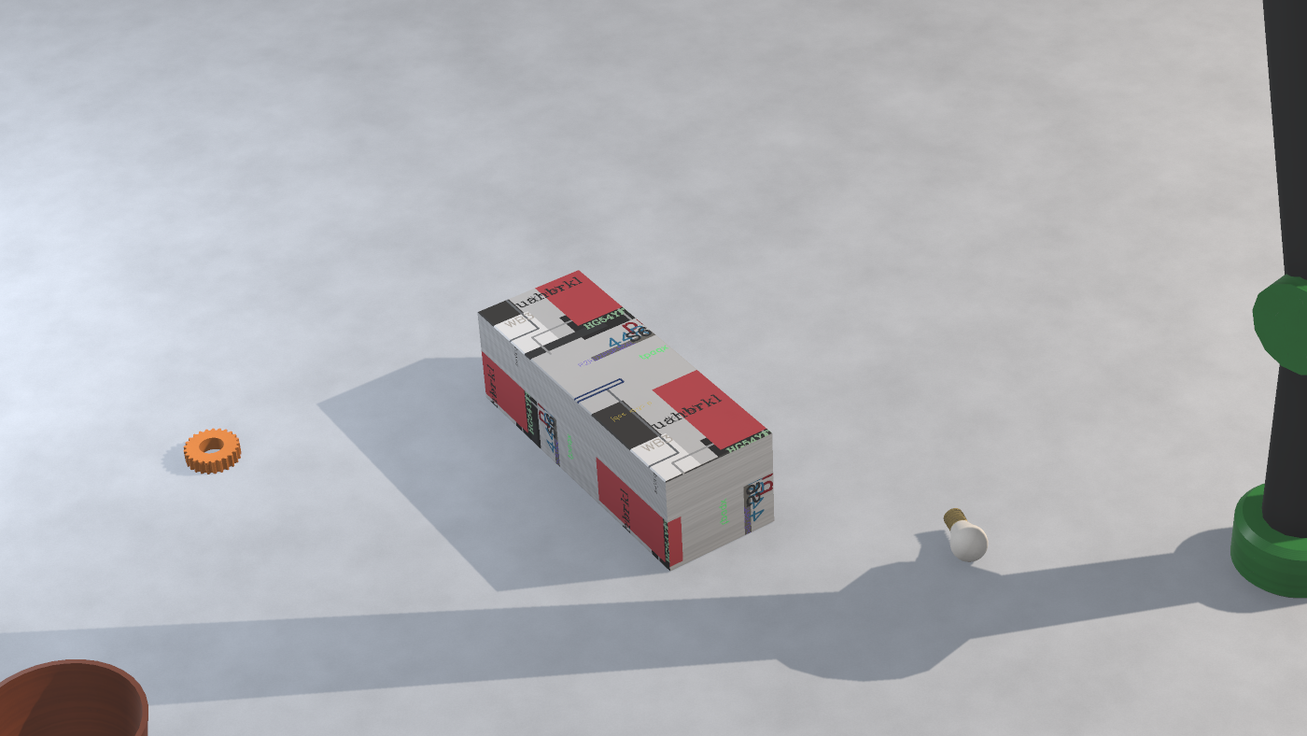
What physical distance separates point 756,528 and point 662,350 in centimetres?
12.1

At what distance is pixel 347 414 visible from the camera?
64.26 inches

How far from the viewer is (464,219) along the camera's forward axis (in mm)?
1800

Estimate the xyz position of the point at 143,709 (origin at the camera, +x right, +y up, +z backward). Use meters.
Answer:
(-0.254, -0.170, -1.314)

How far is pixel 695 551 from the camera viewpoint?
150.5 centimetres

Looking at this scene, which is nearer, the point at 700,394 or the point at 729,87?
the point at 700,394

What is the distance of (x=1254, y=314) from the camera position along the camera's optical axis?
1.380 metres

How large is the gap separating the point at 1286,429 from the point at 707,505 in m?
0.322

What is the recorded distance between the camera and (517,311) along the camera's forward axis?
5.238 ft

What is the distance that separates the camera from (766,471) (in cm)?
150.6

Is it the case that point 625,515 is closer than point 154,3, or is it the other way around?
point 625,515

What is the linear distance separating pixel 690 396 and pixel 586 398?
0.060 metres

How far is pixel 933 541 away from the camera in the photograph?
1513 millimetres

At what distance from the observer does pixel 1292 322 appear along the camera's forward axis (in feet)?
4.470

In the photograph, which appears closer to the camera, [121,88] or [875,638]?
[875,638]

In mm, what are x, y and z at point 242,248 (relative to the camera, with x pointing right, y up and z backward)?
(-278, 81, -1783)

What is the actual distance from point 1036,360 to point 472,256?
386 mm
